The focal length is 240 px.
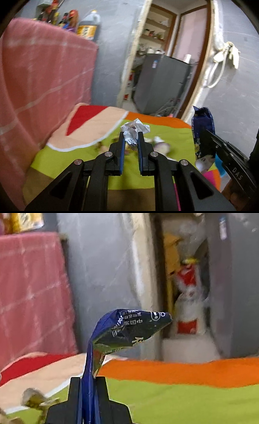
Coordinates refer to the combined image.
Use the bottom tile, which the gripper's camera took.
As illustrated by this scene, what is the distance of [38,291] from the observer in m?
0.53

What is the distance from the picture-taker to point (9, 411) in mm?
266

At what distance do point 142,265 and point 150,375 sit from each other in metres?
0.44

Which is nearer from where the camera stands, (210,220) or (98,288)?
(98,288)

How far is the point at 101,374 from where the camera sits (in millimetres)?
353

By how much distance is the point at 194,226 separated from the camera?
1.59m

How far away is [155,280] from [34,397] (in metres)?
0.58

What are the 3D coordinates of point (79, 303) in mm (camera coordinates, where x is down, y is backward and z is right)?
(-50, -772, -164)

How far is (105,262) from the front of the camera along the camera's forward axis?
0.71 metres

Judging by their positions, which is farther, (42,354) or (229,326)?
(229,326)

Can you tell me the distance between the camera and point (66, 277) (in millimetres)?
676

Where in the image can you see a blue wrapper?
(125,331)

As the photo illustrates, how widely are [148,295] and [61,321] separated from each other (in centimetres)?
27.7

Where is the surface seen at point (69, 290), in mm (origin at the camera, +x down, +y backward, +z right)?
(-85, -692, -179)

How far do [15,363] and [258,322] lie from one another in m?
1.06

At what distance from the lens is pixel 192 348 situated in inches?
58.01

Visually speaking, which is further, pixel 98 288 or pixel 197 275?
pixel 197 275

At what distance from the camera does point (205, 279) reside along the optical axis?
5.235 feet
